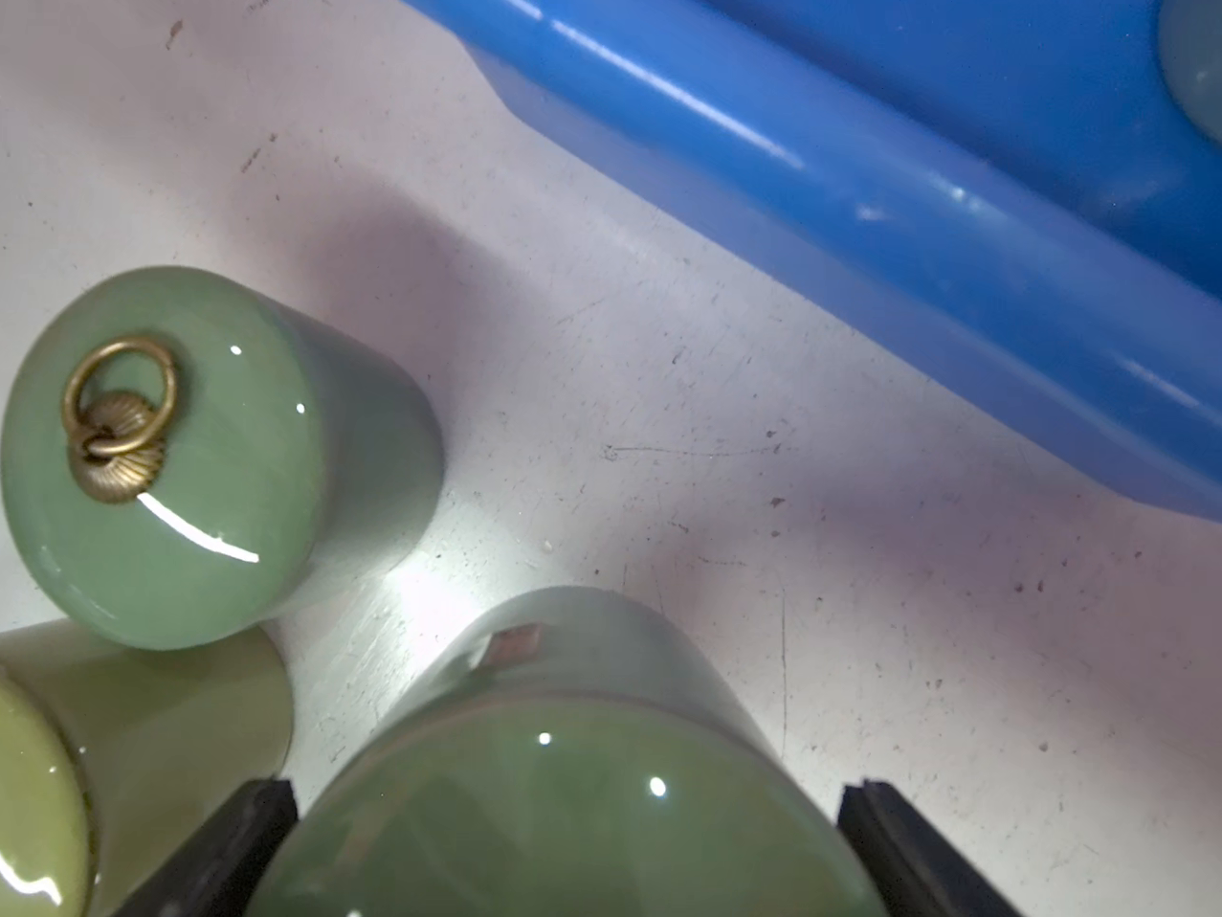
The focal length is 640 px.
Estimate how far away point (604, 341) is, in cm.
21.6
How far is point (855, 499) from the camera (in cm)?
20.5
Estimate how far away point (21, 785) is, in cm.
13.5
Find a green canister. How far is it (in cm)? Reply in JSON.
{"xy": [223, 453], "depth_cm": 13.4}
